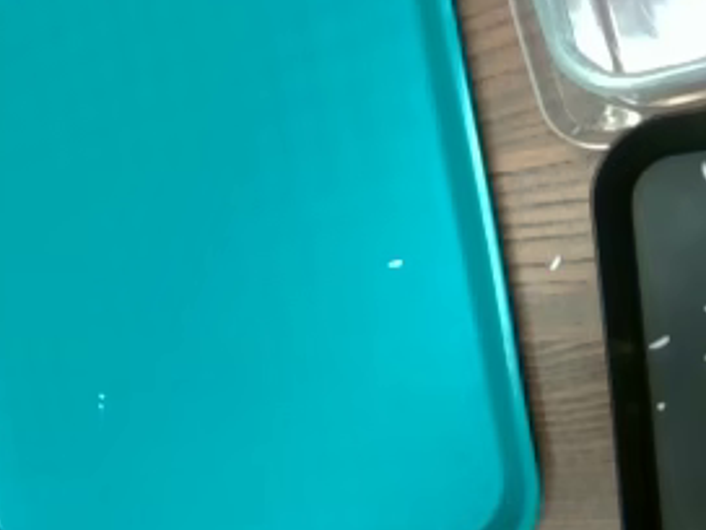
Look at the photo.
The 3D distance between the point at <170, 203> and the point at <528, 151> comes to 156 millimeters.
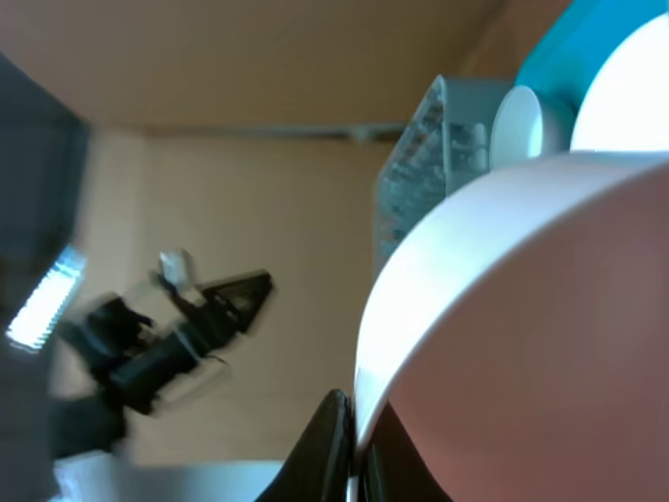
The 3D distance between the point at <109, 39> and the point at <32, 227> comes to 2532 millimeters.
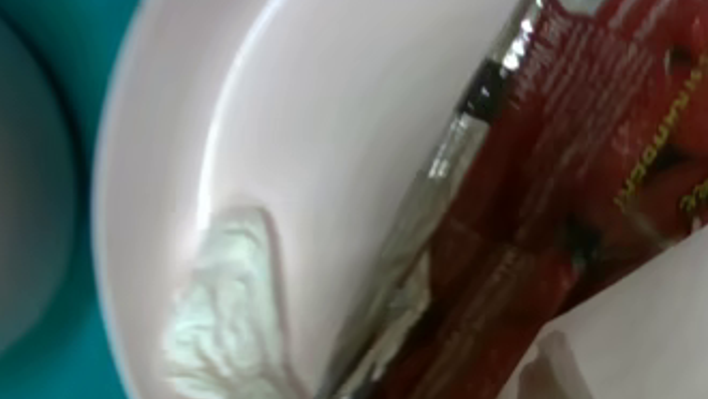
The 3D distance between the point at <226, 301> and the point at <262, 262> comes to 12 millimeters.
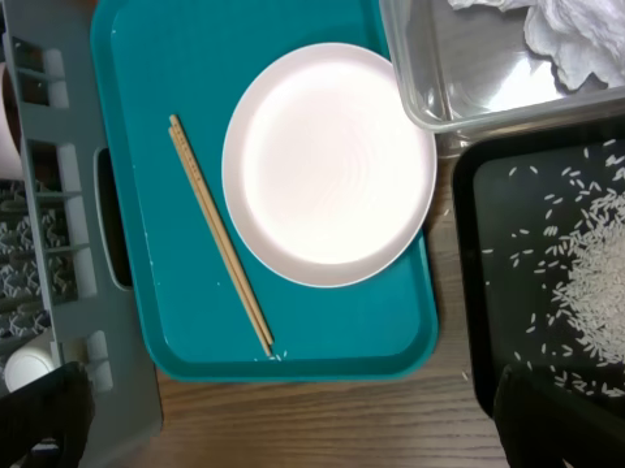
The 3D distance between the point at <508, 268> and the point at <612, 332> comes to 71 millimeters.
